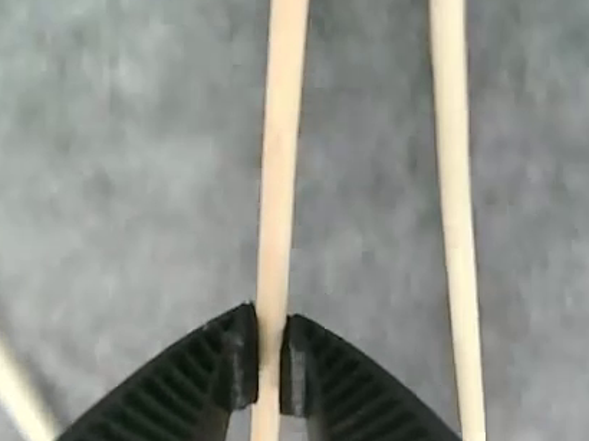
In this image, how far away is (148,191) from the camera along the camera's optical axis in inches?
5.27

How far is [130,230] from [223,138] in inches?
1.16

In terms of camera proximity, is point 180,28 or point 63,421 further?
point 63,421

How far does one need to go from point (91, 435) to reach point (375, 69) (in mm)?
78

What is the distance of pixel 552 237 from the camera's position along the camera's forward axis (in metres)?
0.134

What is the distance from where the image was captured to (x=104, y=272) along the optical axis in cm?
14.4

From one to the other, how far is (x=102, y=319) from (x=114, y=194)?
0.106 ft

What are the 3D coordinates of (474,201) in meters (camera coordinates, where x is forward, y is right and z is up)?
(0.132, 0.037, 0.004)

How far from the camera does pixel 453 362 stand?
149mm

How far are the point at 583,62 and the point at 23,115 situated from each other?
0.351ft

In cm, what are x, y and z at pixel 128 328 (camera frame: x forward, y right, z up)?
(15.0, -3.8, -2.5)

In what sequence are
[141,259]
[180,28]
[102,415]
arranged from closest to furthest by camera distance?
[102,415] → [180,28] → [141,259]

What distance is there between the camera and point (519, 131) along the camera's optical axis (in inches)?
4.89

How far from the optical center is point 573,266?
136 mm

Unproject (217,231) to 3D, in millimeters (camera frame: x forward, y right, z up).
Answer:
(137, -16, -2)

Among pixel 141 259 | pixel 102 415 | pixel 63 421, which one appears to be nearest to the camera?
pixel 102 415

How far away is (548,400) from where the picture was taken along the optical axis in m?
0.152

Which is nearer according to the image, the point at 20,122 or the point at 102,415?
the point at 102,415

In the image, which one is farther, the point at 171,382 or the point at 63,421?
the point at 63,421

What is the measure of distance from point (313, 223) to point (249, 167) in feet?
0.059

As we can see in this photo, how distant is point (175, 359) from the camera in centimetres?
10.3

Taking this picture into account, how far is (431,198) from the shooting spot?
0.131 metres
